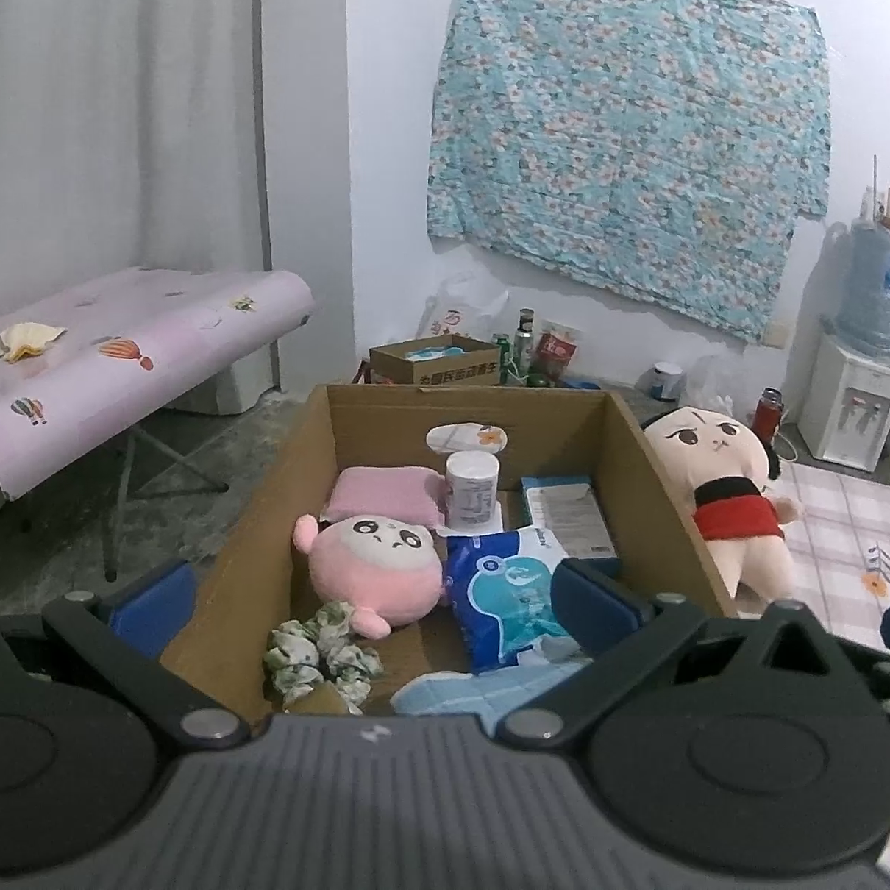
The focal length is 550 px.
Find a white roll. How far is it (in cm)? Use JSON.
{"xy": [470, 486], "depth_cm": 47.2}
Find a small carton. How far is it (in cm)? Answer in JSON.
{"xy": [435, 361], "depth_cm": 141.6}
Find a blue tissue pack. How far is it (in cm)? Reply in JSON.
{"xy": [505, 593], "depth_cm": 36.2}
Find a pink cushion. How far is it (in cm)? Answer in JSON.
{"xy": [384, 493], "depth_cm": 50.4}
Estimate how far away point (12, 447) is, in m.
0.563
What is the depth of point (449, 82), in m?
1.547
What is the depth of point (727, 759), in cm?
4.3
